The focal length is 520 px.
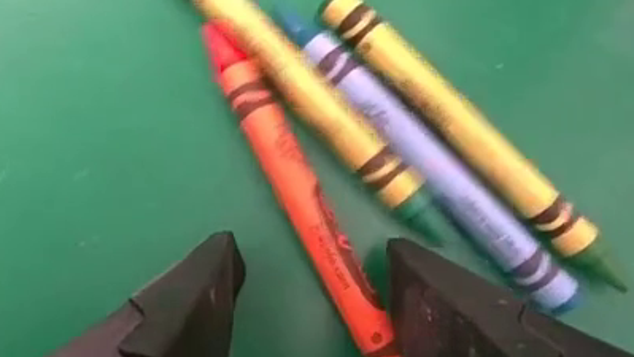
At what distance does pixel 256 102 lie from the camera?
0.350 feet

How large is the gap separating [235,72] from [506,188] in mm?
62

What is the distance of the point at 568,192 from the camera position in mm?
121

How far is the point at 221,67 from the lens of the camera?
0.109m

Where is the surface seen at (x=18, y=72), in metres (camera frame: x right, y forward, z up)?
(-0.065, 0.105, 0.023)

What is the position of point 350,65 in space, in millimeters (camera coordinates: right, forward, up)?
(7, 112, 24)

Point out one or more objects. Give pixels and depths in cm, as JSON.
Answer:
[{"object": "yellow crayon", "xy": [291, 80], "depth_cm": 10.9}, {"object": "red-orange crayon", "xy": [305, 203], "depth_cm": 10.5}, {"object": "blue crayon", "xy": [434, 173], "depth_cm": 11.0}]

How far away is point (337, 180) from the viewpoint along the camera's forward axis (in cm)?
11.2

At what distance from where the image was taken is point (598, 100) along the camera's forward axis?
0.418ft

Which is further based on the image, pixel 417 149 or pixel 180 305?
pixel 417 149

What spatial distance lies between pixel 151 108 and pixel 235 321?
0.158 feet

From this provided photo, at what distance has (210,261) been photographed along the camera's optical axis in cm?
9.0

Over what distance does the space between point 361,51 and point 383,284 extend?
51 mm

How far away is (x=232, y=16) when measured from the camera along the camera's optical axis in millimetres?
109

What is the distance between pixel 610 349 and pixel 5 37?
0.403 ft

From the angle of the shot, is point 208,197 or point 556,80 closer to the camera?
point 208,197

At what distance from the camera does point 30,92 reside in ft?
0.343
